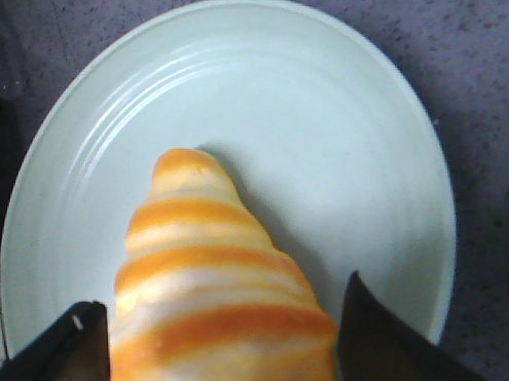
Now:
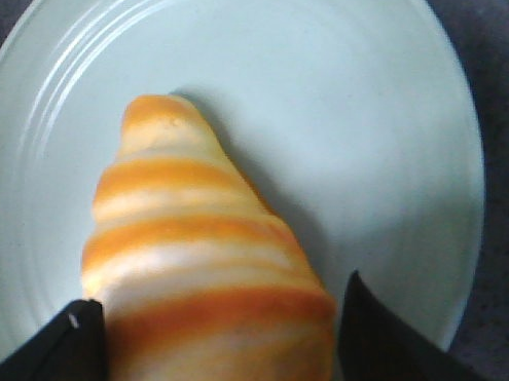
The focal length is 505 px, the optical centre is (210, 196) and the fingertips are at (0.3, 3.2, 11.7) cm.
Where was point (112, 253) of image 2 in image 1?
[148, 274]
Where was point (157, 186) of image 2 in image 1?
[187, 220]
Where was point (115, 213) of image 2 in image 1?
[150, 241]
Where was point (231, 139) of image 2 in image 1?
[247, 186]
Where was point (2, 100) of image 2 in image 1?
[49, 153]
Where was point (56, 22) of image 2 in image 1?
[100, 88]
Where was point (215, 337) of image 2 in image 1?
[238, 345]
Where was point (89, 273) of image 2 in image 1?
[125, 292]
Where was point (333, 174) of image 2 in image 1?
[333, 217]
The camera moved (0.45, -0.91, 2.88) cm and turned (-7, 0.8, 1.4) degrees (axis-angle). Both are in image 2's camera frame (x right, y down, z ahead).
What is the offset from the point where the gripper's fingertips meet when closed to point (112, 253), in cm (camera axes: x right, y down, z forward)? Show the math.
Same point in image 1: (148, 274)
Lens distortion: small
Without the rotation = (148, 274) rotated by (7, -0.8, -1.4) degrees = (143, 213)
Parallax in y = 213 − 253 = -40 px
Pixels from centre = 213 − 196 = 17 px
Depth = (focal length × move down − pixels from centre × move ahead) ÷ parallax = (505 × (-0.91) − 17 × 2.88) ÷ (-40) = (-459.55 − 48.96) ÷ (-40) = -508.51 ÷ (-40) = 12.7 cm
Right of the camera = (x − centre x) × depth ÷ focal length = (112 − 210) × 12.7 ÷ 505 = -2.5 cm
Down from the camera = (y − centre y) × depth ÷ focal length = (253 − 196) × 12.7 ÷ 505 = 1.4 cm
From the fingertips = (right, down, depth) − fingertips = (-2.5, 1.4, 12.7) − (0.3, 3.2, 11.7) = (-2.8, -1.8, 1.0) cm
Is that point where the fingertips would close? no
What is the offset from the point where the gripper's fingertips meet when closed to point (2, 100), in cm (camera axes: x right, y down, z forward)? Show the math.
Same point in image 1: (49, 153)
Lens distortion: small
Without the rotation = (49, 153) rotated by (7, -0.8, -1.4) degrees = (36, 94)
Parallax in x = 36 − 2 = 34 px
Pixels from centre = 36 − 210 = -174 px
Depth = (focal length × move right − pixels from centre × move ahead) ÷ parallax = (505 × 0.45 − (-174) × 2.88) ÷ 34 = (227.25 − (-501.12)) ÷ 34 = 728.37 ÷ 34 = 21.4 cm
Right of the camera = (x − centre x) × depth ÷ focal length = (2 − 210) × 21.4 ÷ 505 = -8.8 cm
Down from the camera = (y − centre y) × depth ÷ focal length = (100 − 196) × 21.4 ÷ 505 = -4.1 cm
From the fingertips = (right, down, depth) − fingertips = (-8.8, -4.1, 21.4) − (0.3, 3.2, 11.7) = (-9.1, -7.3, 9.7) cm
Is that point where the fingertips would close? no
